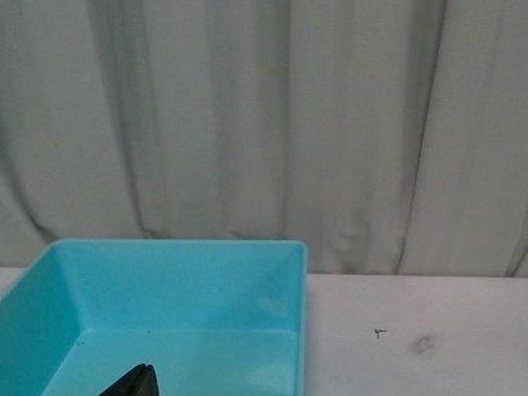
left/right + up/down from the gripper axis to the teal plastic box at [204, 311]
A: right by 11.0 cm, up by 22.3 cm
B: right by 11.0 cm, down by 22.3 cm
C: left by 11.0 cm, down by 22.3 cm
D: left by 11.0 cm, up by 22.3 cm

C: left by 11.0 cm, down by 22.3 cm

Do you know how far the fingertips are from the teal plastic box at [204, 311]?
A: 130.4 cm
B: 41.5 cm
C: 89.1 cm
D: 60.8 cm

B: 41.5 cm

